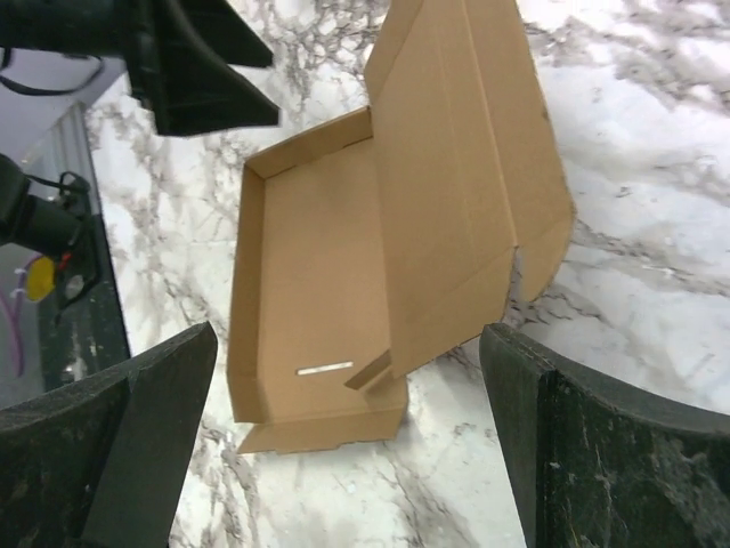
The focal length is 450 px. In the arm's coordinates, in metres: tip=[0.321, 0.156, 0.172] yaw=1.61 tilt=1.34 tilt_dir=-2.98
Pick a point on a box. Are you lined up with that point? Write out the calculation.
Box: at (389, 217)
Where the gripper would land if it went straight down: (468, 399)
Offset right in the picture ≈ -0.030 m
Offset up in the picture ≈ 0.115 m
Picture right, in the arm's axes = (cos(yaw), sin(yaw)) = (cos(1.61), sin(1.61)) = (-0.039, 0.999)
Picture up, in the arm's axes = (-sin(yaw), cos(yaw)) = (-0.999, -0.039)
Move = offset right * picture right + offset up * picture up = -0.030 * (-0.039, 0.999) + 0.115 * (-0.999, -0.039) = (-0.114, -0.034) m
New position = tip + move = (0.321, 0.156) + (-0.114, -0.034) = (0.207, 0.122) m
Length of the move = sqrt((-0.114)^2 + (-0.034)^2) = 0.119 m
Lined up (within 0.02 m)? 0.119 >= 0.02, so no
